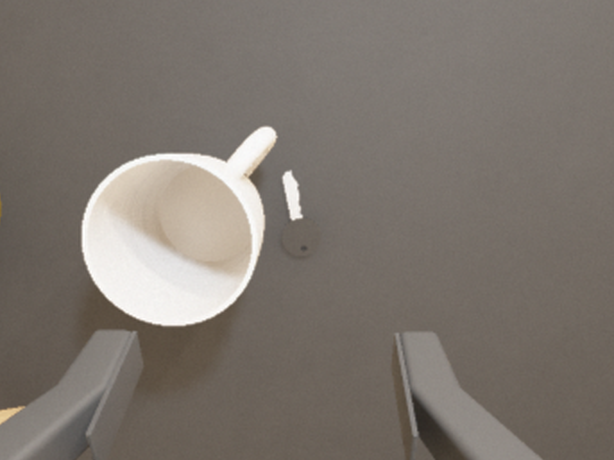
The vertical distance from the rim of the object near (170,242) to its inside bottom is 11 cm.
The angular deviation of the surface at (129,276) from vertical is 1°.
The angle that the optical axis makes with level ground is 81°.
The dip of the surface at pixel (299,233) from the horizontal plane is 0°.
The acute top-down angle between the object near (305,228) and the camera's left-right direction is 88°.
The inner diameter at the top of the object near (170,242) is 8 cm.
